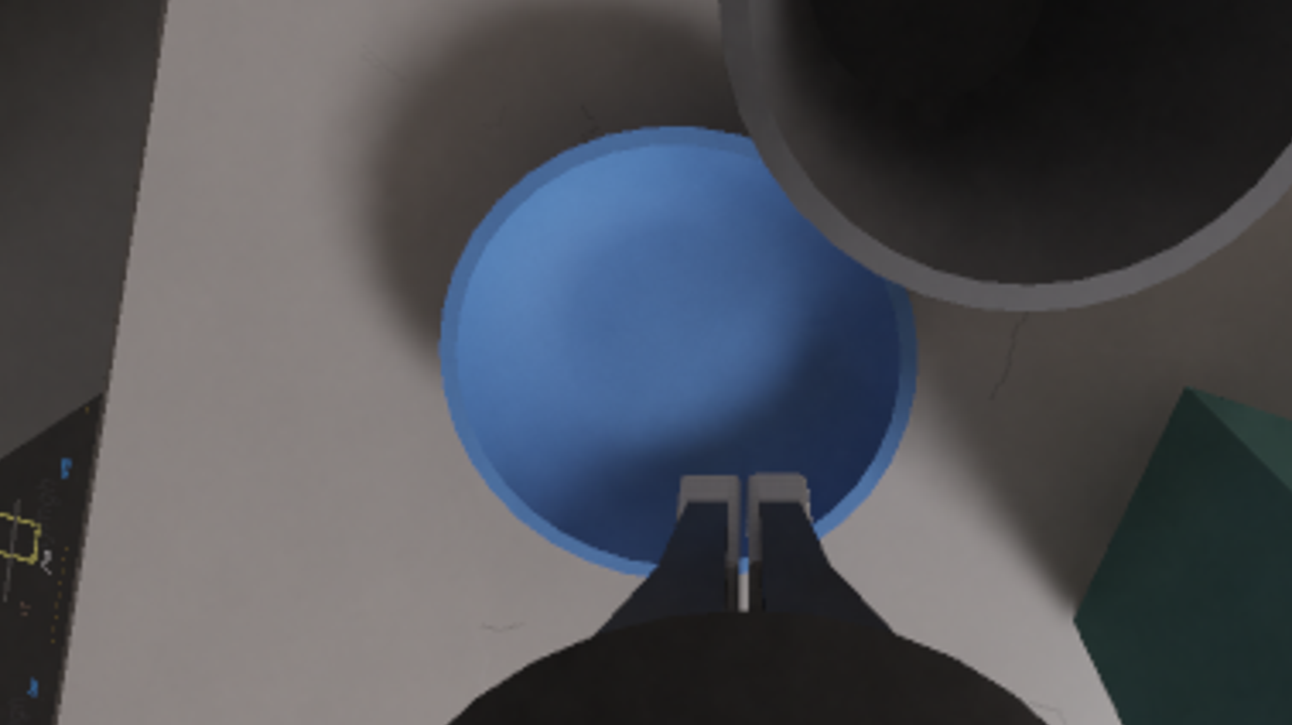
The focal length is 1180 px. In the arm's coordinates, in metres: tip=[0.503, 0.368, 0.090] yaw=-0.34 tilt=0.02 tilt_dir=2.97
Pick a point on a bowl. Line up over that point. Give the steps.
Bowl: pixel (668, 347)
Where the gripper would land: (747, 345)
Gap right in the picture ≈ -0.015 m
Gap up in the picture ≈ 0.000 m
Picture right, in the arm's axes = (cos(yaw), sin(yaw)) = (cos(-0.34), sin(-0.34)) = (0.943, -0.333)
Picture up, in the arm's axes = (-sin(yaw), cos(yaw)) = (0.333, 0.943)
Move = gap right × picture right + gap up × picture up = -0.015 × (0.943, -0.333) + 0.000 × (0.333, 0.943) = (-0.014, 0.005) m
New position = tip + move = (0.503, 0.368) + (-0.014, 0.005) = (0.489, 0.373) m
Length of the move = √((-0.014)² + 0.005²) = 0.015 m
Lined up already (within 0.02 m)? 0.015 < 0.02, so yes
